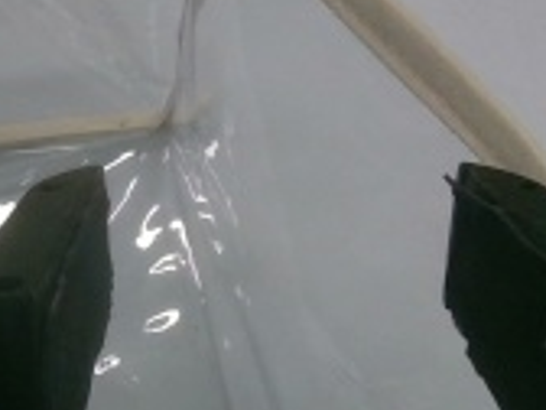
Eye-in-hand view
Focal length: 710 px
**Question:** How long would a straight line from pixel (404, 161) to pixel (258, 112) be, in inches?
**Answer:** Straight line: 3.4 inches.

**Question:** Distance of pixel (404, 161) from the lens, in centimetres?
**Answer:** 38.5 centimetres or so.

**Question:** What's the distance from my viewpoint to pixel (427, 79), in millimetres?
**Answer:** Pixel (427, 79) sits about 141 millimetres away.

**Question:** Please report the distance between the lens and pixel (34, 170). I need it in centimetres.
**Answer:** Somewhere near 29.9 centimetres.

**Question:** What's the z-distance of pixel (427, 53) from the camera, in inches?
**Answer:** It's about 5.4 inches away.

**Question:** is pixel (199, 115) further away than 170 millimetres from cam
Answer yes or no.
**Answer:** yes

